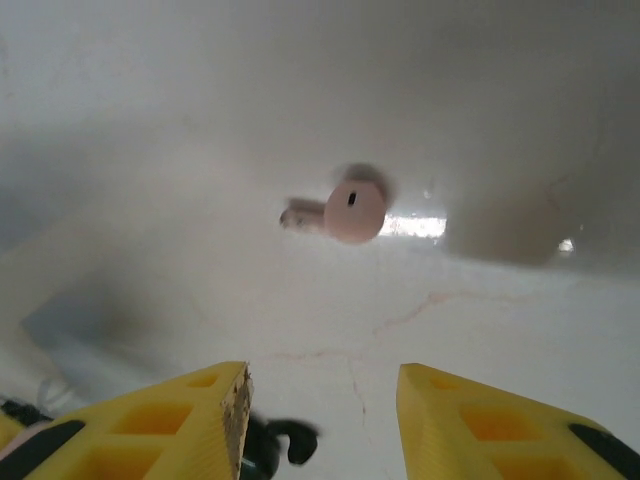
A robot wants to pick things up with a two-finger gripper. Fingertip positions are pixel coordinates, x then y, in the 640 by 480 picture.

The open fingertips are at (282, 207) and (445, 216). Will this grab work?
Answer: Yes

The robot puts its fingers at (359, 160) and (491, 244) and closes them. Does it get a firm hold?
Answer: No

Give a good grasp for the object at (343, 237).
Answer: [[298, 169], [417, 247]]

